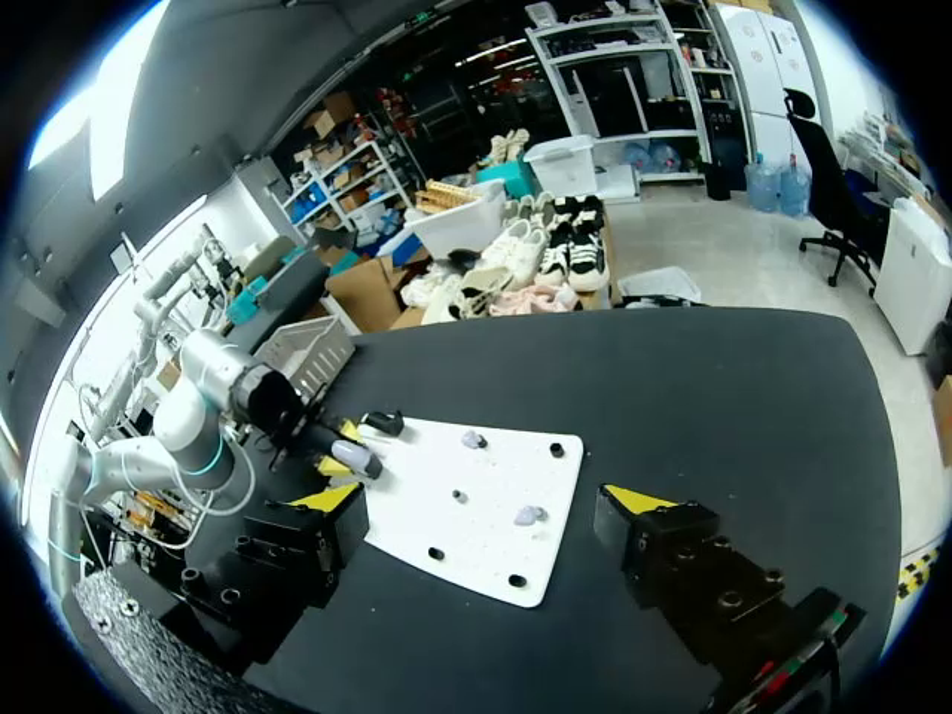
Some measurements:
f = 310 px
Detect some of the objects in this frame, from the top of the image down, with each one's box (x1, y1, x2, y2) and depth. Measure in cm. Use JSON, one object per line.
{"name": "white plastic bin", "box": [525, 135, 598, 196], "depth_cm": 108.2}
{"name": "white plastic bin", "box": [406, 178, 506, 259], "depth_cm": 113.5}
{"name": "cardboard box", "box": [339, 189, 369, 213], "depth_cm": 327.5}
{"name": "white sneaker", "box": [479, 220, 531, 268], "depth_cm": 95.4}
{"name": "black sneaker", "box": [534, 222, 574, 287], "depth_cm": 84.5}
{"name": "black sneaker", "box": [568, 226, 608, 292], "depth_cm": 78.2}
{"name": "white sneaker", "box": [506, 229, 549, 290], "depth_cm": 92.0}
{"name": "cardboard box", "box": [326, 259, 400, 332], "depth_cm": 160.9}
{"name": "white sneaker", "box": [448, 266, 513, 320], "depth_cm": 85.6}
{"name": "gray plastic basket", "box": [256, 317, 354, 399], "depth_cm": 49.4}
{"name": "white board", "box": [360, 418, 583, 608], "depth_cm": 26.5}

